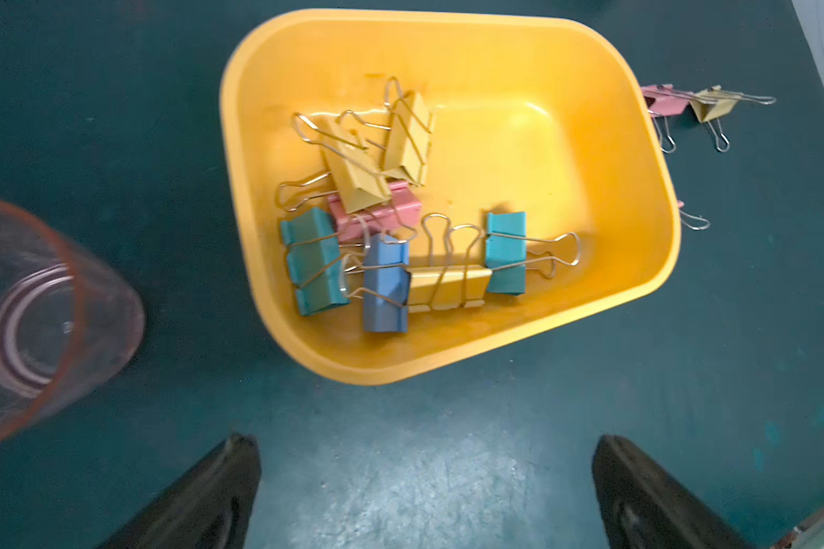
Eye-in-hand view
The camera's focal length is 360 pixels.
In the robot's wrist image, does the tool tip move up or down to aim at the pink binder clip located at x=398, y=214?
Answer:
Up.
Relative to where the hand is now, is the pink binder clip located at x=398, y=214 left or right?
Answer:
Left.
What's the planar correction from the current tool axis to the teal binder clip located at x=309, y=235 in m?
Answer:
0.063 meters to the left, 0.009 meters up.
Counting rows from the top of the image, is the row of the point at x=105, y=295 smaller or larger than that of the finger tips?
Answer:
Smaller.
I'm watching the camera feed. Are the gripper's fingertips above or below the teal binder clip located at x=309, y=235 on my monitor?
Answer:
Below.
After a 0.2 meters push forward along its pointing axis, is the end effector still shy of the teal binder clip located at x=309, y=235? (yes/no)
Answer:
No.
